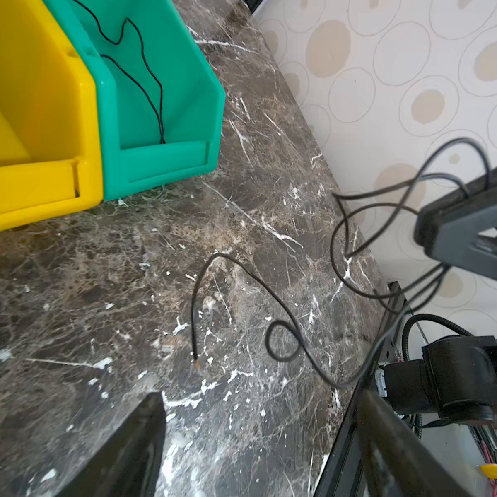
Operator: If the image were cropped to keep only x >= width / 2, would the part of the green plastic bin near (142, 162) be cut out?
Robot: Yes
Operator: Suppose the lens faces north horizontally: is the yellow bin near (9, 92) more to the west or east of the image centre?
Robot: West
